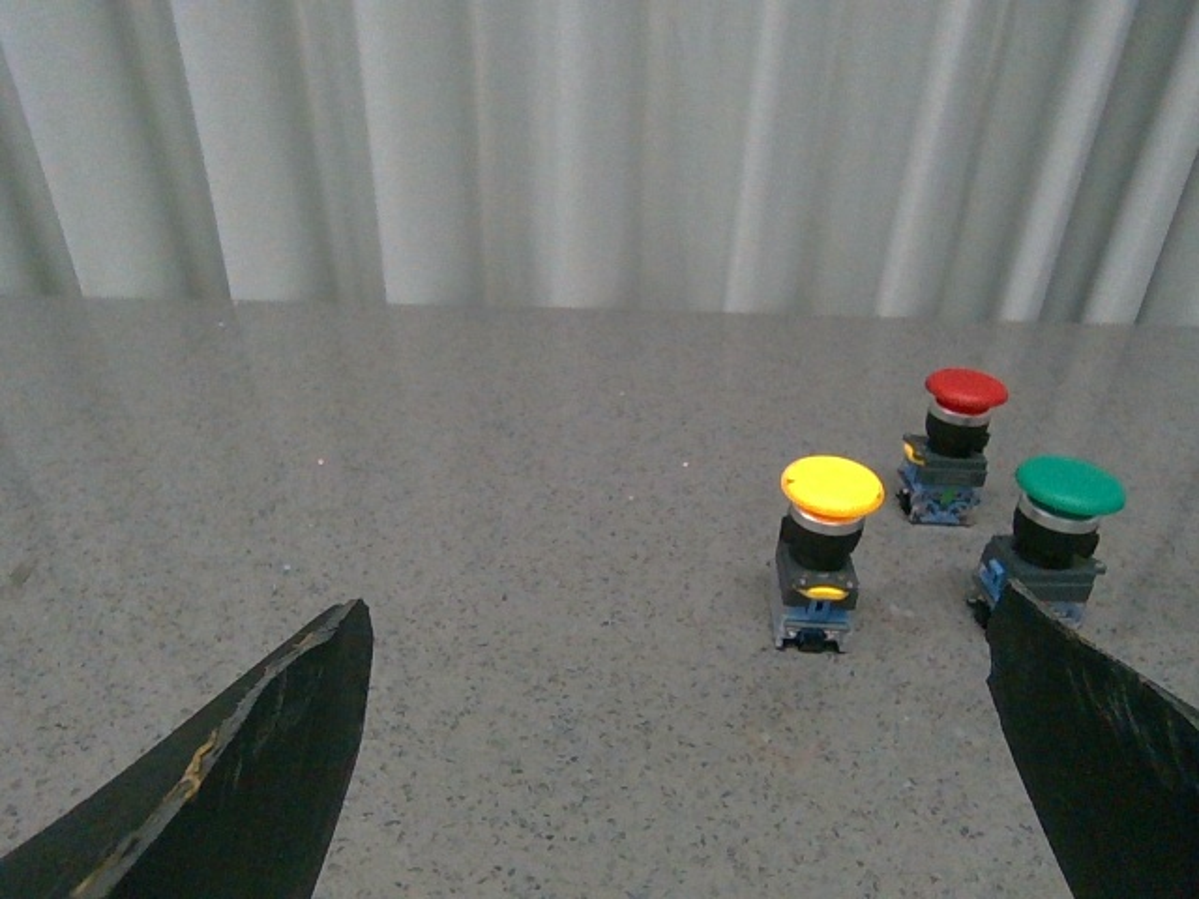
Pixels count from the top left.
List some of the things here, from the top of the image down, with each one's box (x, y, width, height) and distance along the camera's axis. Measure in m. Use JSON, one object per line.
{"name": "red push button", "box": [925, 369, 83, 47], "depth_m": 0.354}
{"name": "green push button", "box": [1015, 455, 111, 64], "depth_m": 0.280}
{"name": "yellow push button", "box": [781, 455, 103, 66], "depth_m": 0.281}

